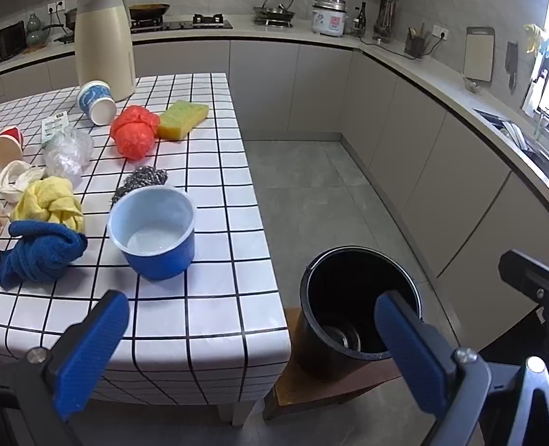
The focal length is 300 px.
- Euclidean the spot at pixel x=127, y=50–the tiled table located at x=210, y=313: 54.4 centimetres
- depth to the tiled table located at x=210, y=313: 23.5 centimetres
- real distance the spot at pixel x=202, y=126 to the blue bowl located at x=153, y=232: 24.5 centimetres
- depth order the blue bowl located at x=153, y=232 vs the spot at pixel x=127, y=50 - farther: the spot at pixel x=127, y=50
- camera proximity the spot at pixel x=208, y=383 vs the spot at pixel x=77, y=22: the spot at pixel x=208, y=383
